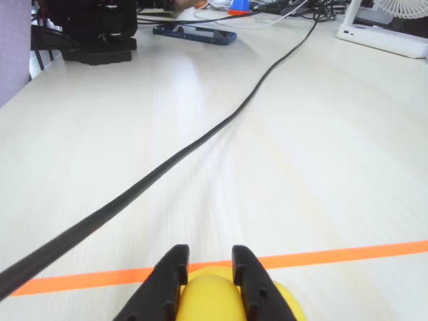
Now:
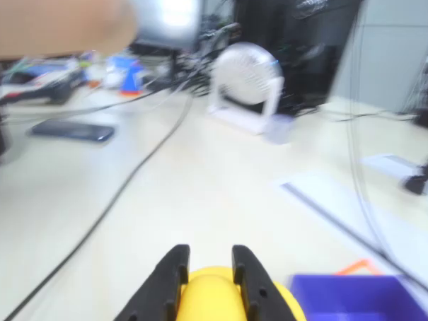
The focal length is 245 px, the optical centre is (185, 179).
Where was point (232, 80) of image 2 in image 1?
out of view
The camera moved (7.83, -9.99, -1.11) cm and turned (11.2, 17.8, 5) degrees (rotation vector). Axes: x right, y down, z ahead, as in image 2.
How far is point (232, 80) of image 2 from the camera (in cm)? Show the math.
Match in image 1: out of view, so can't triangulate
Depth by eye ≈ 69.2 cm
